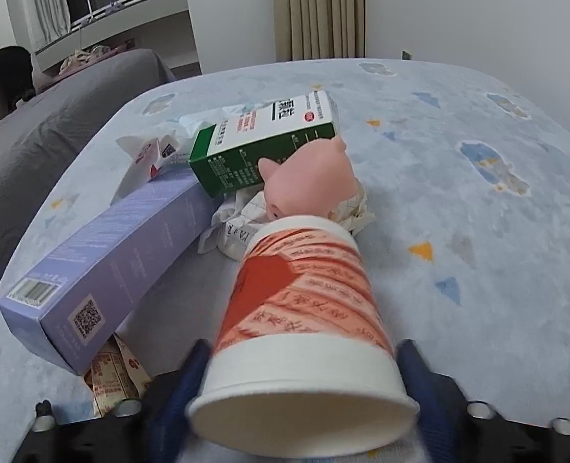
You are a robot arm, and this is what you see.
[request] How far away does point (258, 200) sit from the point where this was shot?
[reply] 16.8 cm.
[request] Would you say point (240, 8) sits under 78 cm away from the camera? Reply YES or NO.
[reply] NO.
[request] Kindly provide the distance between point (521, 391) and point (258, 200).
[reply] 17.0 cm.
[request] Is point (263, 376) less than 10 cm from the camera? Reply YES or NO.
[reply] YES.
